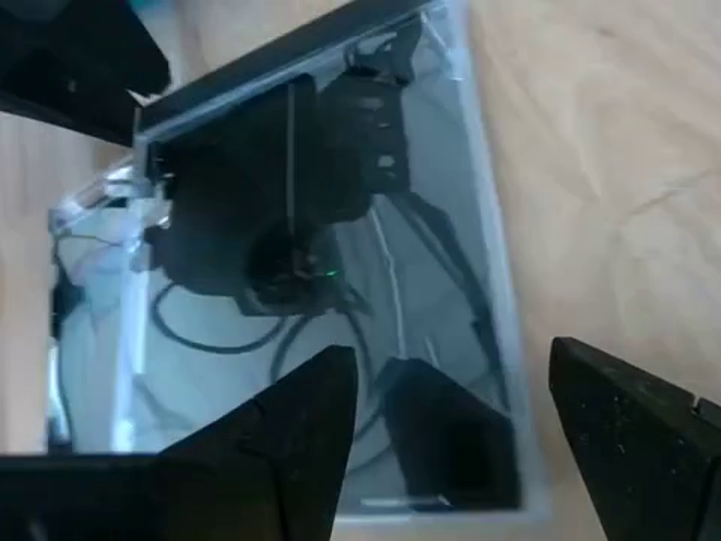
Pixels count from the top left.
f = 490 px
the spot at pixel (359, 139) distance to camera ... 13.2cm.
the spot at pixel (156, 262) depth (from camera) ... 16.5cm.
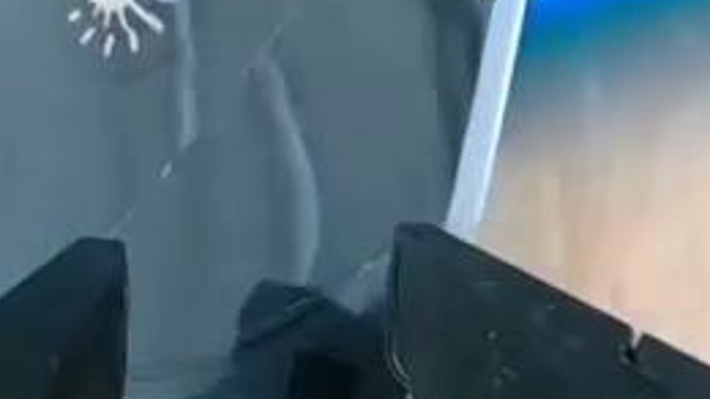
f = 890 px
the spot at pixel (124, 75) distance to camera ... 14.5cm.
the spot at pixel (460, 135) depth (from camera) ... 13.4cm.
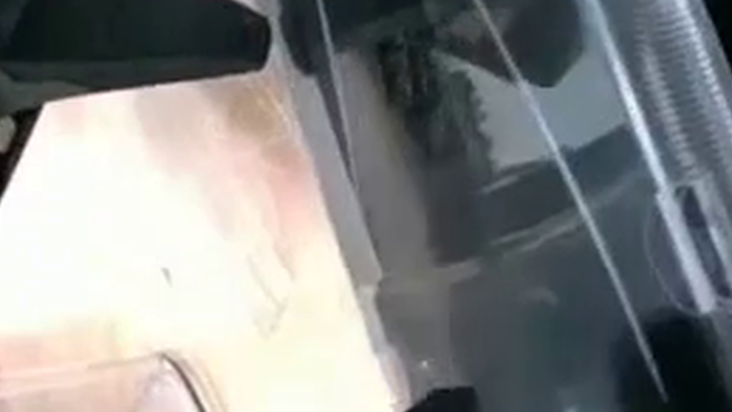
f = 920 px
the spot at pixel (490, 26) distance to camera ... 9.4cm.
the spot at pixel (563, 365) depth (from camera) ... 9.7cm.
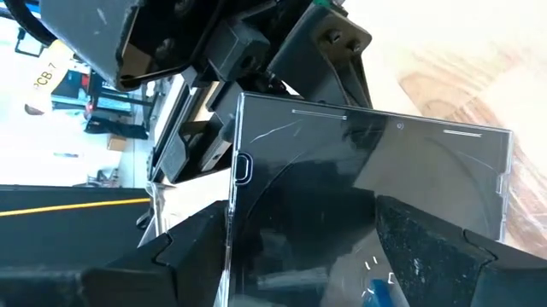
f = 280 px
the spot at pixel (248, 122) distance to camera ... 9.2cm.
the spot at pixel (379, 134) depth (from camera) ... 10.1cm.
